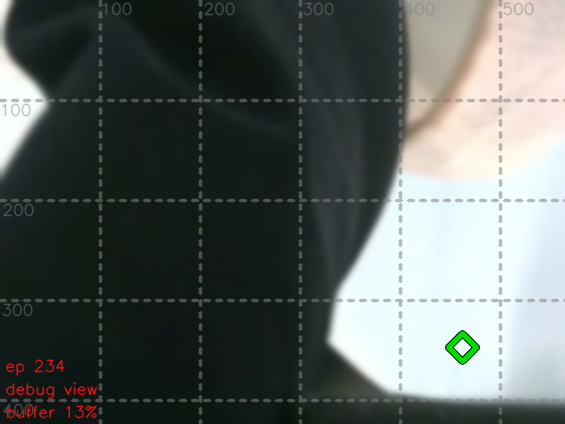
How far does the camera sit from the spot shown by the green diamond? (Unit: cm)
Maybe 33.1 cm.
